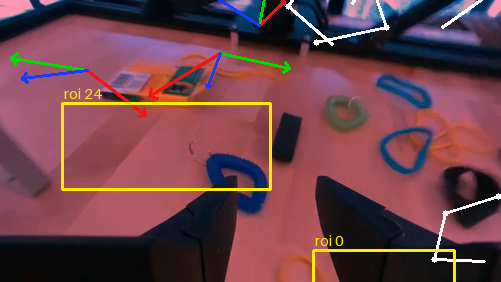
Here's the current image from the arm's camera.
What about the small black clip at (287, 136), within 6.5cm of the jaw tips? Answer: no
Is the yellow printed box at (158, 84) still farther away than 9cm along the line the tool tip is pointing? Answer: yes
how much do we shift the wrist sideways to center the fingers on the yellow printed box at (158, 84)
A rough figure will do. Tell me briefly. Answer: Approximately 12cm to the left.
